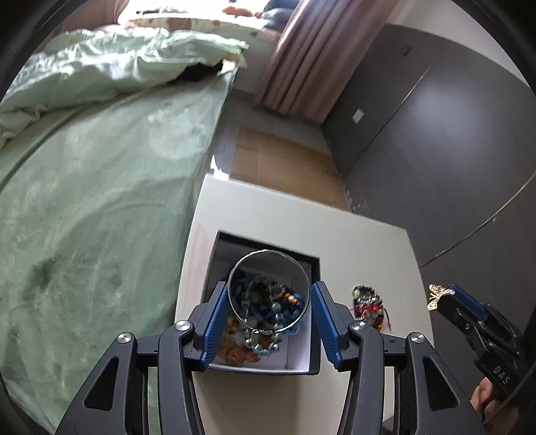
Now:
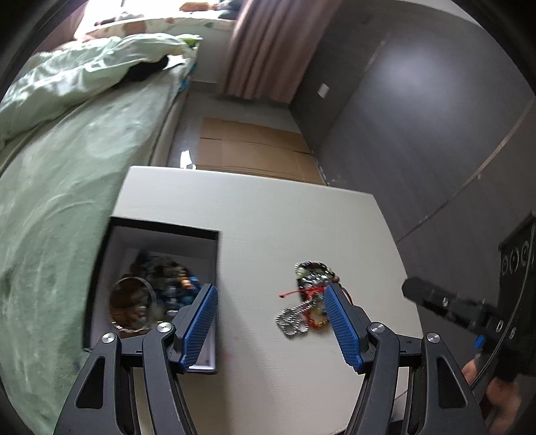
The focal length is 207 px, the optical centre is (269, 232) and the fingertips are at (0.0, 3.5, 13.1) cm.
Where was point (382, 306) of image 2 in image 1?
[409, 325]
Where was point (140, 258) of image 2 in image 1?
[237, 273]
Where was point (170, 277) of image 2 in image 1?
[271, 294]
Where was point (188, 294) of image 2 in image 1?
[295, 309]
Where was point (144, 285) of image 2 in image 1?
[243, 299]
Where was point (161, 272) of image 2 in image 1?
[264, 289]
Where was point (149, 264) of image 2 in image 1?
[247, 280]
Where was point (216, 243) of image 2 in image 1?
[313, 267]
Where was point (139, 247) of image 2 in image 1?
[229, 261]
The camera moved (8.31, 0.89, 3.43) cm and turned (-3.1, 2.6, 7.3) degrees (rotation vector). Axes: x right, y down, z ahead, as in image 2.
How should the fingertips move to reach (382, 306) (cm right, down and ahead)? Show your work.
Same point in image 1: (409, 325)
Lens distortion: too large to triangulate
Depth: about 25.1 cm
Right of the camera: about 16.2 cm
Down from the camera: about 10.5 cm
From the fingertips = (right, down, depth) - fingertips = (16.2, 10.5, 25.1) - (0.0, 3.5, 13.1) = (16.2, 7.0, 12.0) cm
Would the fingertips close on that exact spot? no
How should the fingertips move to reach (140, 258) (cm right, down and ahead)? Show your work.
Same point in image 1: (237, 273)
Lens distortion: too large to triangulate
Depth: about 15.9 cm
Right of the camera: about -11.6 cm
Down from the camera: about 2.3 cm
From the fingertips = (right, down, depth) - fingertips = (-11.6, 2.3, 15.9) - (0.0, 3.5, 13.1) = (-11.6, -1.2, 2.8) cm
Would the fingertips close on that exact spot? no
